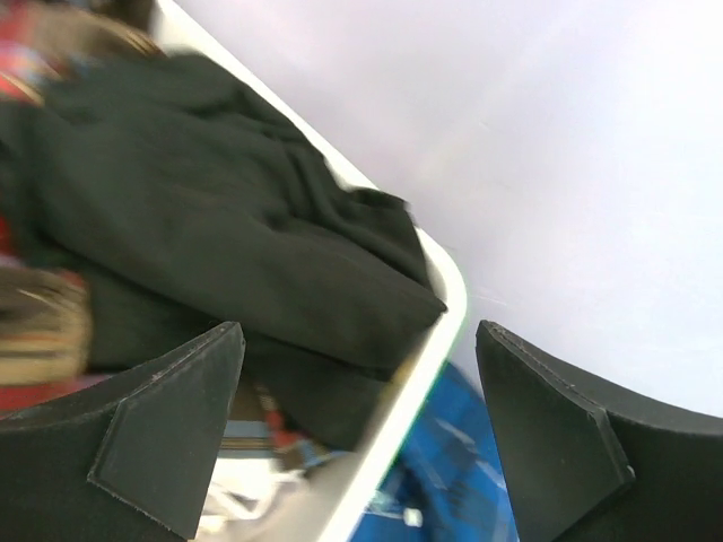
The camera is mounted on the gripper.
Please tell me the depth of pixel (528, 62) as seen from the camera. Around 26.3 cm
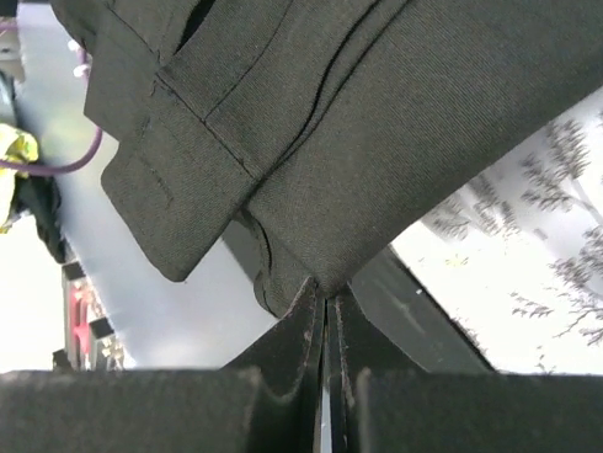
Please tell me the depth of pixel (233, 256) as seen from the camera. Around 36.5 cm
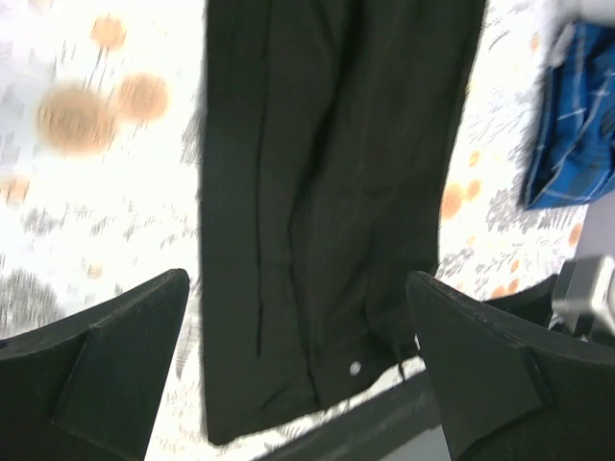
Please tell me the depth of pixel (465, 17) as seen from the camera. Around 34.5 cm
